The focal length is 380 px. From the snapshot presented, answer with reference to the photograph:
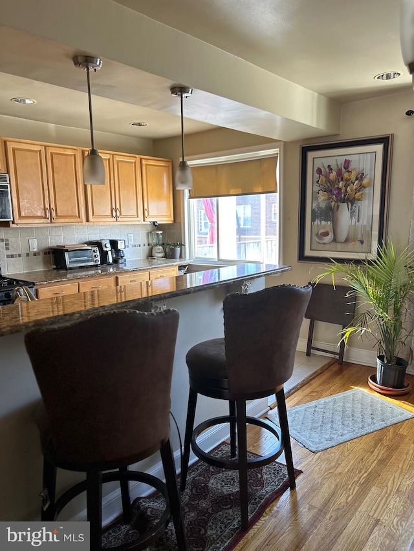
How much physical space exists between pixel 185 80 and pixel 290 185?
2152 mm

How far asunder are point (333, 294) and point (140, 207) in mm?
2462

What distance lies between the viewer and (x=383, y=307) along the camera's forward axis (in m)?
3.04

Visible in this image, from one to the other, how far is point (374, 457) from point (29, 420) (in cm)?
198

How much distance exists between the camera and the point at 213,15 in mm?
1913

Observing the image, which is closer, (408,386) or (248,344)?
(248,344)

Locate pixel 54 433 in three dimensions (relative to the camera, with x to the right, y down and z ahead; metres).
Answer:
(-0.48, 0.50, 1.19)

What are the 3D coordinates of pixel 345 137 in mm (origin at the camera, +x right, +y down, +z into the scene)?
(1316, -1307, 3604)

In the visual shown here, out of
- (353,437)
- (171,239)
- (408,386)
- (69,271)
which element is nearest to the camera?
(353,437)

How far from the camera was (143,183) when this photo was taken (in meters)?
4.65

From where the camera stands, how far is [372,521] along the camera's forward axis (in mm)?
1810

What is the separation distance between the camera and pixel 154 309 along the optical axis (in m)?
1.76

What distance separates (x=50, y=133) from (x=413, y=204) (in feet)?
12.0

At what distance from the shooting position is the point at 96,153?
204 centimetres

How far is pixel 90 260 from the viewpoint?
4.17 meters

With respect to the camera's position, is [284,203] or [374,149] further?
[284,203]

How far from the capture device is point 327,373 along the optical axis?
356cm

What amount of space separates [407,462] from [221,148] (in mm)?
3541

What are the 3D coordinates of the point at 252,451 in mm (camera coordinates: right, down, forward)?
(284, 1097, 2369)

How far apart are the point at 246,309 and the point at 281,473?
1170mm

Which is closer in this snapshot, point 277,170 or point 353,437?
point 353,437

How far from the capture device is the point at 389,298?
305cm

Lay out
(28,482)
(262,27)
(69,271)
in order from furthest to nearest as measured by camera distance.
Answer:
(69,271)
(262,27)
(28,482)
